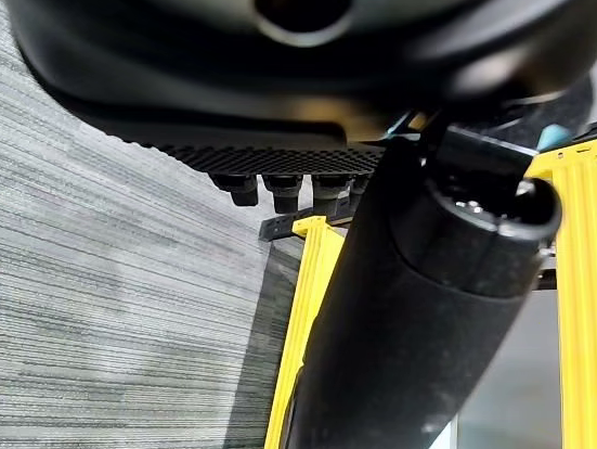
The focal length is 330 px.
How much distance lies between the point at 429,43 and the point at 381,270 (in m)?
0.041

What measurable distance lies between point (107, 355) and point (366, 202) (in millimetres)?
611

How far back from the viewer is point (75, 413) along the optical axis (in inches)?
19.89

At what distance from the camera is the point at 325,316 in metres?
0.081

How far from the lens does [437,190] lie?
0.196ft

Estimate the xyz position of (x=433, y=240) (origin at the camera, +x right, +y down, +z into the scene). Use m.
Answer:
(0.026, 0.003, 0.061)

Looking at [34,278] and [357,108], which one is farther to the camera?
[34,278]

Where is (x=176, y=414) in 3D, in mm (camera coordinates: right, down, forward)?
(-221, 345, 599)

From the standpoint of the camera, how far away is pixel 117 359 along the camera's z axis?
0.552 metres

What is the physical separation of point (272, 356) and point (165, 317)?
0.270m

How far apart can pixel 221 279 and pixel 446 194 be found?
0.673 meters

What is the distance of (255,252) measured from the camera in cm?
75.8

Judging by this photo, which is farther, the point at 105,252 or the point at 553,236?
the point at 105,252

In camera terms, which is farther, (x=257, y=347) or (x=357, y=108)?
(x=257, y=347)

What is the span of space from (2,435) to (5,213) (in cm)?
30.4

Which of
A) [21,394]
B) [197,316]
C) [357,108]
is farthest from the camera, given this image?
[197,316]

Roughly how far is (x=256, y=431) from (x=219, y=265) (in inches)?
14.42

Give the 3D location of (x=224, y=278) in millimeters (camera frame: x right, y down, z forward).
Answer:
(-154, 114, 699)

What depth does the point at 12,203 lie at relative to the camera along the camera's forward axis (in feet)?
1.617

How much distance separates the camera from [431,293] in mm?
64

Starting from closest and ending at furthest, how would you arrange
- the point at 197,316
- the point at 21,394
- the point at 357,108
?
the point at 357,108 < the point at 21,394 < the point at 197,316

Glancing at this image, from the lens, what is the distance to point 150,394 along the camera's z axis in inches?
22.72

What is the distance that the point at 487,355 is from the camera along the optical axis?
0.229 ft
